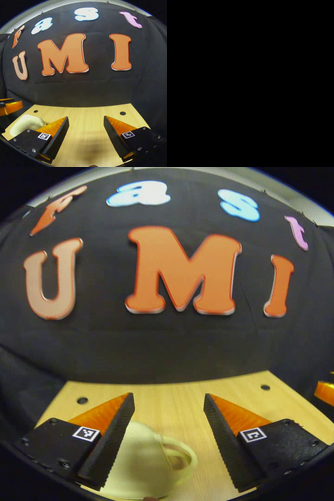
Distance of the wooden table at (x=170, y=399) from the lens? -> About 22.9 inches.
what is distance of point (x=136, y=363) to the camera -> Approximately 22.2 inches.
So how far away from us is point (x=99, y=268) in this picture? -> The camera is 14.6 inches from point (x=99, y=268).
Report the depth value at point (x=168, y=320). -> It's roughly 18.9 inches from the lens.
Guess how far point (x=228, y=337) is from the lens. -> Maybe 21.2 inches.
